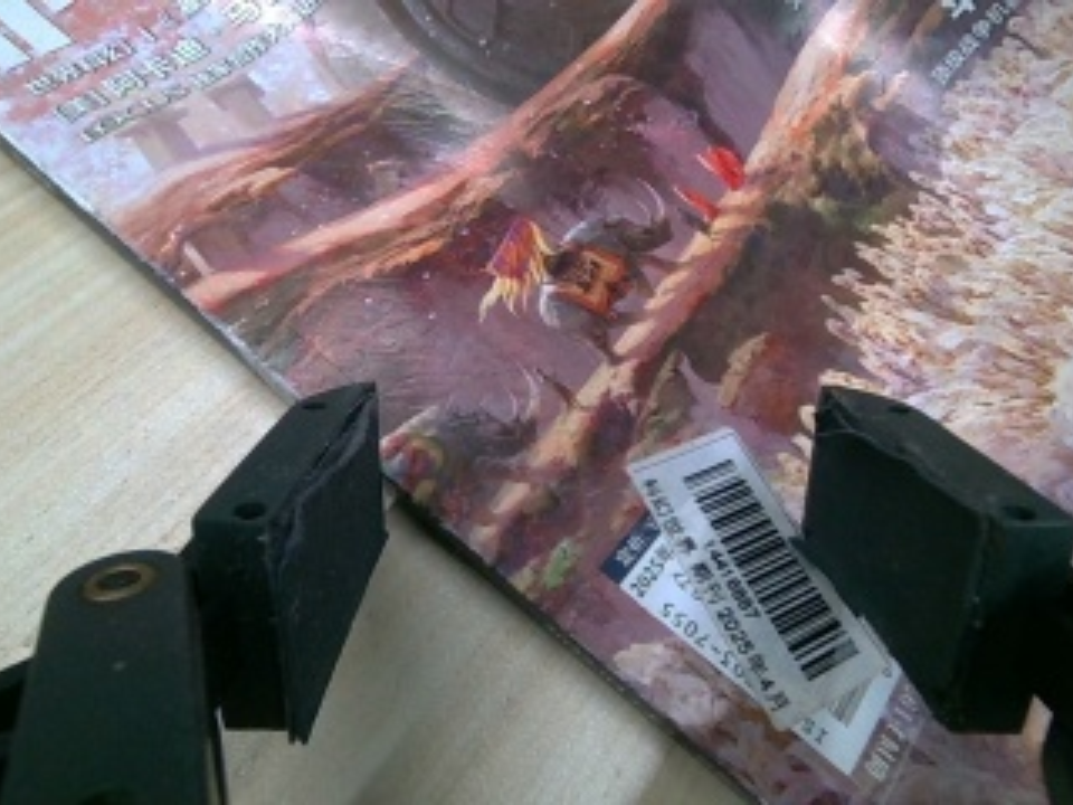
Please, the length of the barcode label located at (x=806, y=649)? (Unit: meters) Answer in a sentence. Answer: The object referred to as the barcode label located at (x=806, y=649) is roughly 0.041 m long.
Who is nearer to the camera, the barcode label located at (x=806, y=649) or the magazine? Answer in a sentence. Answer: Out of the barcode label located at (x=806, y=649) and the magazine, closest to the camera is the barcode label.
